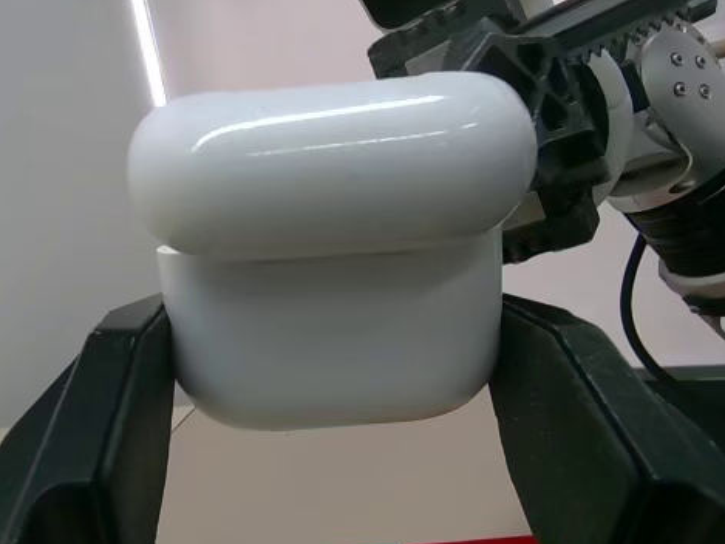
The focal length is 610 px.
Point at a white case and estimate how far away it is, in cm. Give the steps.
Pixel: (333, 257)
Endpoints: (160, 269), (502, 240)
Span in pixels = sqrt((502 - 160)^2 + (269 - 240)^2) = 343 px
Physical span ≈ 4.7 cm
Depth = focal length * physical span / span in pixels = 610 * 4.7 / 343 = 8.4 cm
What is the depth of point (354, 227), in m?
0.071
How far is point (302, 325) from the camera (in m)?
0.085
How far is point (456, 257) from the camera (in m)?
0.082
